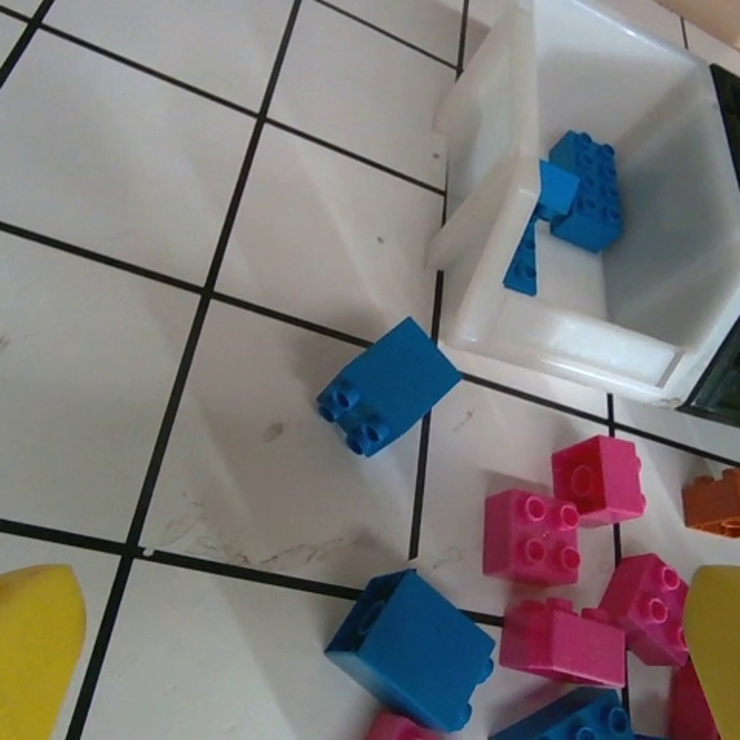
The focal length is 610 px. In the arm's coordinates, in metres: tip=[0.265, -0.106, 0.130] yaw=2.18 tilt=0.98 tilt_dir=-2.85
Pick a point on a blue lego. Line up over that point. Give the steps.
Blue lego: pixel (404, 643)
Spot straight below the gripper: (219, 630)
Offset right in the picture: about 0.050 m
Offset up in the picture: about -0.005 m
Picture right, in the arm's axes = (cos(yaw), sin(yaw)) = (cos(2.18), sin(2.18)) = (-0.572, 0.820)
Picture up, in the arm's axes = (-sin(yaw), cos(yaw)) = (-0.820, -0.572)
Move = offset right * picture right + offset up * picture up = 0.050 * (-0.572, 0.820) + (-0.005) * (-0.820, -0.572) = (-0.025, 0.044) m
New position = tip + move = (0.265, -0.106) + (-0.025, 0.044) = (0.240, -0.062) m
Length of the move = sqrt((-0.025)^2 + 0.044^2) = 0.051 m
Lined up already (within 0.02 m)? 0.051 >= 0.02, so no
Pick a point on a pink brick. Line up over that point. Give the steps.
Pink brick: pixel (532, 528)
Spot straight below the gripper: (219, 630)
Offset right in the picture: about 0.112 m
Offset up in the picture: about 0.038 m
Picture right, in the arm's axes = (cos(yaw), sin(yaw)) = (cos(2.18), sin(2.18)) = (-0.572, 0.820)
Picture up, in the arm's axes = (-sin(yaw), cos(yaw)) = (-0.820, -0.572)
Move = offset right * picture right + offset up * picture up = 0.112 * (-0.572, 0.820) + 0.038 * (-0.820, -0.572) = (-0.095, 0.070) m
New position = tip + move = (0.265, -0.106) + (-0.095, 0.070) = (0.170, -0.036) m
Length of the move = sqrt((-0.095)^2 + 0.070^2) = 0.118 m
Lined up already (within 0.02 m)? 0.118 >= 0.02, so no
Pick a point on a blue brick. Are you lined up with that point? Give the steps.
Blue brick: pixel (586, 713)
Spot straight below the gripper: (219, 630)
Offset right in the picture: about 0.128 m
Offset up in the picture: about -0.026 m
Picture right, in the arm's axes = (cos(yaw), sin(yaw)) = (cos(2.18), sin(2.18)) = (-0.572, 0.820)
Picture up, in the arm's axes = (-sin(yaw), cos(yaw)) = (-0.820, -0.572)
Move = offset right * picture right + offset up * picture up = 0.128 * (-0.572, 0.820) + (-0.026) * (-0.820, -0.572) = (-0.052, 0.120) m
New position = tip + move = (0.265, -0.106) + (-0.052, 0.120) = (0.213, 0.014) m
Length of the move = sqrt((-0.052)^2 + 0.120^2) = 0.131 m
Lined up (within 0.02 m)? 0.131 >= 0.02, so no
